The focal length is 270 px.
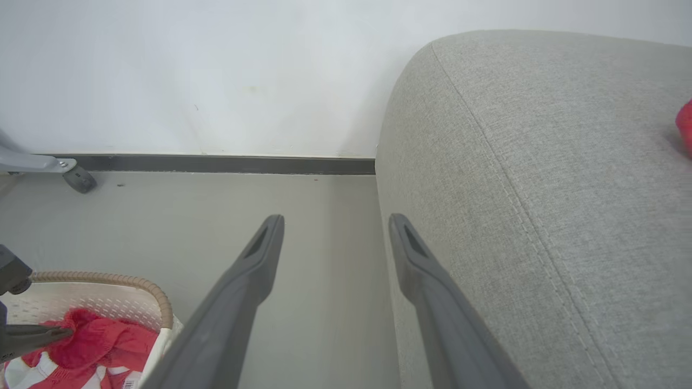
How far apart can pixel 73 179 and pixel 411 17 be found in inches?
29.59

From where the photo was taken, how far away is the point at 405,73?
1.211 feet

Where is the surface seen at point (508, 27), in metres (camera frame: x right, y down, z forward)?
(0.249, -0.281, 0.381)

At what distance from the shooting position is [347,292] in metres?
0.459

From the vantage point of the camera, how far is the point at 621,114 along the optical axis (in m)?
0.172

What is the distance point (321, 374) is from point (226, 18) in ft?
1.813

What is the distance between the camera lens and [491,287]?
0.150 m

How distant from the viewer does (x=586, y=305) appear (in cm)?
11.4

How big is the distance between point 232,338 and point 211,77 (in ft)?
1.714

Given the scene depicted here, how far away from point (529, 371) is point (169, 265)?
1.793 feet

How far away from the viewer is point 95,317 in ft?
1.132

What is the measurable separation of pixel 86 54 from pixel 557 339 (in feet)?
2.313

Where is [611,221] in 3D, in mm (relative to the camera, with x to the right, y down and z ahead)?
(138, 4, 129)

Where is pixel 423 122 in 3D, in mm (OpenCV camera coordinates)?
(82, -95, 269)

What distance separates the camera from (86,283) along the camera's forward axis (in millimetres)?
307

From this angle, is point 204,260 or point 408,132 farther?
point 204,260

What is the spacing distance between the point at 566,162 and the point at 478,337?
6.13 inches

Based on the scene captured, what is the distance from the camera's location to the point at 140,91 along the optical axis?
480 millimetres

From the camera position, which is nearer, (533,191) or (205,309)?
(205,309)

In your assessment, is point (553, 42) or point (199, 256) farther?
point (199, 256)

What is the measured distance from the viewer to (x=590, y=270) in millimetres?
121

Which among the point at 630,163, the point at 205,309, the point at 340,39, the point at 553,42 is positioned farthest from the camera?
the point at 340,39

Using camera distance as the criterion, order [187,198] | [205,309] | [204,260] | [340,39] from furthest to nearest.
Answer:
[187,198] → [204,260] → [340,39] → [205,309]
